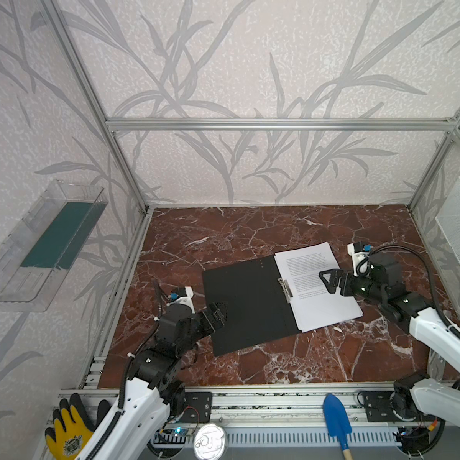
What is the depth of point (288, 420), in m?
0.745
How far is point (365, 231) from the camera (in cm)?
116.1
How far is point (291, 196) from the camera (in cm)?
124.5
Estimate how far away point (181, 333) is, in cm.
62.5
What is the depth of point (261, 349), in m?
0.855
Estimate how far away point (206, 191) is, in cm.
121.8
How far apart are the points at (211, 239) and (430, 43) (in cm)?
95.0
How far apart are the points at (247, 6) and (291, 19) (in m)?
0.119
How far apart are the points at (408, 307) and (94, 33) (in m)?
1.045
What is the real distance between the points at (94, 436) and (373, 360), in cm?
71.4
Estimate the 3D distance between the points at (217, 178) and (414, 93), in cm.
76.1
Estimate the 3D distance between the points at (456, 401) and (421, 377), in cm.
12.9
